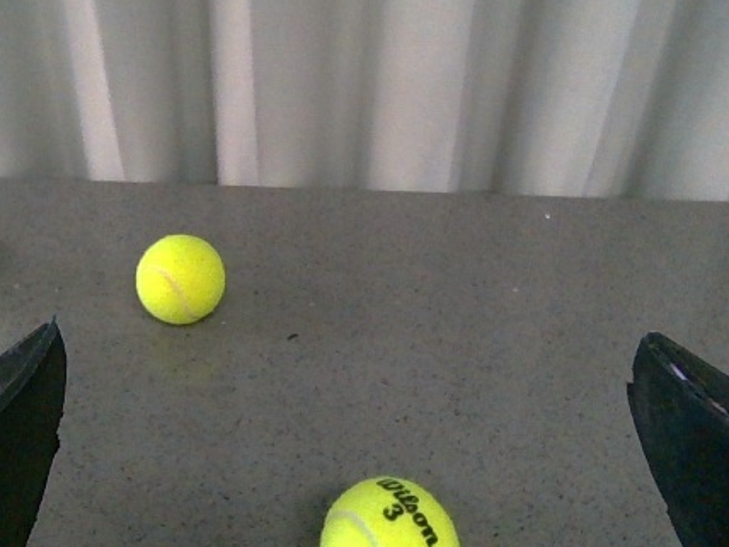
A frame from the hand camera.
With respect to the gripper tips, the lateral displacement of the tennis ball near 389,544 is 4.1 centimeters to the right.
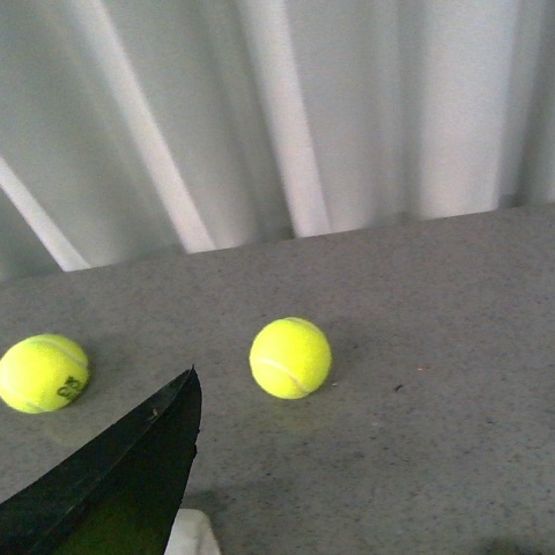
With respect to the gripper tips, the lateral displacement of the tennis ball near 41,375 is 27.0 centimeters to the left.
